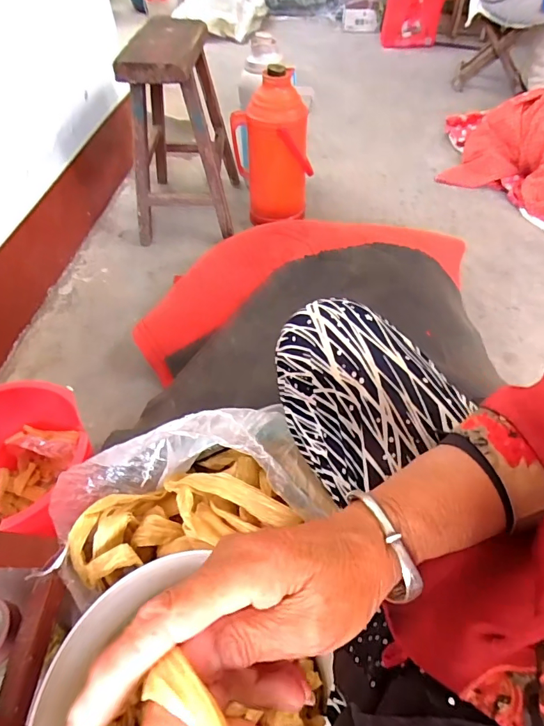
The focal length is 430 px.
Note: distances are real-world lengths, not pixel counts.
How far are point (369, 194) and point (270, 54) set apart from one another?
1.533 ft

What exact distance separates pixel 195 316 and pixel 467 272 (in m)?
0.70

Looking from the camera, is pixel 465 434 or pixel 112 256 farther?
pixel 112 256

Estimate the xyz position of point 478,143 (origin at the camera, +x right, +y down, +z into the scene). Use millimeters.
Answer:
(688, -731, 1417)

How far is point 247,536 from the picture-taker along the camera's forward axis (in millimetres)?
197

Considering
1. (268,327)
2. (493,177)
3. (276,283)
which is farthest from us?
(493,177)

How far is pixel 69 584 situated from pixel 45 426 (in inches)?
13.91

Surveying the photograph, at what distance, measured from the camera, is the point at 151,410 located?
0.71 meters

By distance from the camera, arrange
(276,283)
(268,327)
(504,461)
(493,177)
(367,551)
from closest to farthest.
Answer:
(367,551)
(504,461)
(268,327)
(276,283)
(493,177)

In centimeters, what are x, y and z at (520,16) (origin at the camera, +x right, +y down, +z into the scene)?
(105.0, -146.7, 179.0)

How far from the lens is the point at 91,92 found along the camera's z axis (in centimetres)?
117.5

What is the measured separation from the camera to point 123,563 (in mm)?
449

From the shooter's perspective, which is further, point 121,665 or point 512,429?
point 512,429

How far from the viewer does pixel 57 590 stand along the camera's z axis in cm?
46.4

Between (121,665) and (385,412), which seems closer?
(121,665)

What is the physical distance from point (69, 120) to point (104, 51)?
258mm

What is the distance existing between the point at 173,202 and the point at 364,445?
0.96m

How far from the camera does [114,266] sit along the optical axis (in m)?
1.15

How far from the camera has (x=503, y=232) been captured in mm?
1189

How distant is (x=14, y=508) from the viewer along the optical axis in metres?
0.73

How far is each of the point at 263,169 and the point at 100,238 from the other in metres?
0.49

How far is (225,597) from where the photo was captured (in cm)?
17.7

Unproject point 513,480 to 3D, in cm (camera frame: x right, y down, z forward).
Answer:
(13.8, 6.7, 24.5)
